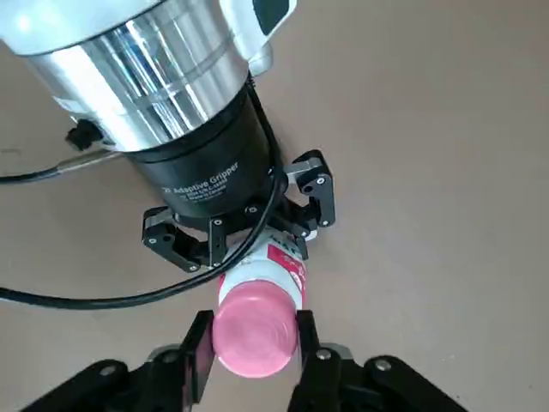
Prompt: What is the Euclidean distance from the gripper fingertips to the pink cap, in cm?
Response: about 0.9 centimetres

